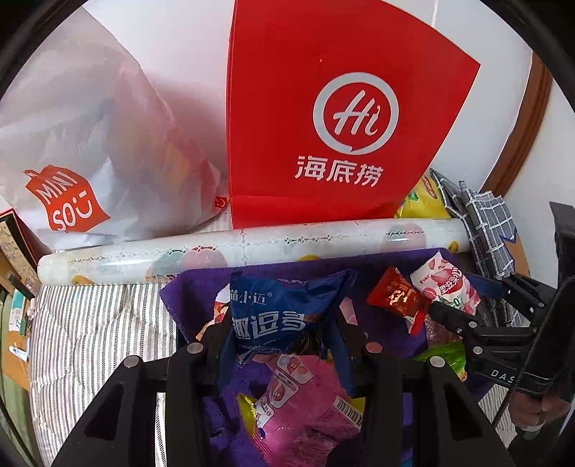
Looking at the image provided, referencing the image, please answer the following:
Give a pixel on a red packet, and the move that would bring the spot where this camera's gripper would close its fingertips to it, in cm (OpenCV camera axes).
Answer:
(395, 298), offset (11.9, 1.7, 7.8)

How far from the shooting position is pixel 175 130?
17.6 cm

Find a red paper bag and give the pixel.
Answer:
(341, 126)

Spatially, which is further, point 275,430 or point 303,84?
point 303,84

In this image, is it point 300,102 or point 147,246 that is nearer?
point 300,102

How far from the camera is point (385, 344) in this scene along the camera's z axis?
19.4 centimetres

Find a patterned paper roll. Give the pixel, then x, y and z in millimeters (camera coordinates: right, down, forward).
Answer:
[252,244], at (-28, -4, 199)

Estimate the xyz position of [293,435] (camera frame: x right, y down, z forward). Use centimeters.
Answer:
(0.6, 10.9, 9.5)

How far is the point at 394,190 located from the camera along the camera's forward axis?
0.777ft

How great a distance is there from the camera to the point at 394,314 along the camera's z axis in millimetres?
212

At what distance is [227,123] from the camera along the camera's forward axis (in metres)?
0.159

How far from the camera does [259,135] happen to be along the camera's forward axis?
17.2 centimetres

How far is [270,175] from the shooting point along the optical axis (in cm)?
20.9

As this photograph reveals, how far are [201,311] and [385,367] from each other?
0.157m

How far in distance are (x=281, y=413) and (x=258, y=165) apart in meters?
0.201

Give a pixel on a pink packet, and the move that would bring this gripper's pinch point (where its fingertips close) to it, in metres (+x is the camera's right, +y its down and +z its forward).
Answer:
(306,406), offset (0.014, 0.059, -0.024)

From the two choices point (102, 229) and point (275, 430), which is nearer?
point (275, 430)

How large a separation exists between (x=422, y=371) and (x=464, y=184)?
35.9 cm

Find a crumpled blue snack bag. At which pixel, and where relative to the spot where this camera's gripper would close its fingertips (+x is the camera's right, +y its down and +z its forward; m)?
(280, 309), offset (-0.001, -0.011, -0.043)

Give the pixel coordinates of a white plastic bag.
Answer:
(90,151)

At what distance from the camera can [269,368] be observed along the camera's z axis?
0.169m

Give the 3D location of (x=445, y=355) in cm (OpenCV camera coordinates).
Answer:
(15.2, 9.9, 14.9)

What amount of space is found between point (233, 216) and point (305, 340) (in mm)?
184
